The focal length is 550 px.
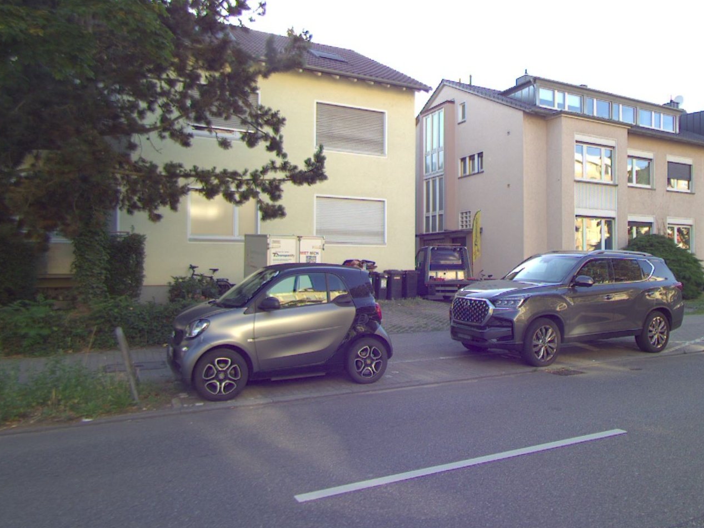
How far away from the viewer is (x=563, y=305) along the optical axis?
8.62 m

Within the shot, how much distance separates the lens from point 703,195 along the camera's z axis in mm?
27550

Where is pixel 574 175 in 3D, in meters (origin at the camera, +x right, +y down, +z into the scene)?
(9.54, -3.62, 22.39)

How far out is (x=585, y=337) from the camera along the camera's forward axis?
10.7 m

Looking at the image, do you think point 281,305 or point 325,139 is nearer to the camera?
point 281,305

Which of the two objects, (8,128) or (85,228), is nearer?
(8,128)

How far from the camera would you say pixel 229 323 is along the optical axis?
671 cm

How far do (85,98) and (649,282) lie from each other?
10.4m

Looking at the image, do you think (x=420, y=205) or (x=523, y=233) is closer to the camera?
(x=523, y=233)

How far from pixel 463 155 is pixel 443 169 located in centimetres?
135

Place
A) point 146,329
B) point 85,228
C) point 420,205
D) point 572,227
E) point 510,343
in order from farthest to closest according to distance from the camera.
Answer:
1. point 420,205
2. point 572,227
3. point 85,228
4. point 146,329
5. point 510,343

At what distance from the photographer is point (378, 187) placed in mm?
20026

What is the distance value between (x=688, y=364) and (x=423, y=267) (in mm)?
13258

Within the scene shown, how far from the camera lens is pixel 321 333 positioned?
718 centimetres

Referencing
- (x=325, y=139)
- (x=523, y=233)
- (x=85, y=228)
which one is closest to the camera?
(x=85, y=228)

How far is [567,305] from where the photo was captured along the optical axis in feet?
28.6

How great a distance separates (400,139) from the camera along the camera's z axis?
20387mm

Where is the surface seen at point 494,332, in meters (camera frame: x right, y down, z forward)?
(2.22, 1.03, 8.34)

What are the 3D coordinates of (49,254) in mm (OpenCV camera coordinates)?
(-7652, -232, 15216)

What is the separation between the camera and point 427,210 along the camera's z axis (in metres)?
29.0

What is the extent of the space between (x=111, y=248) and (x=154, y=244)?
86.5 inches

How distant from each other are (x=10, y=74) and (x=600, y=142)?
72.1ft

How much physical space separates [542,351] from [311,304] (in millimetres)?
3812
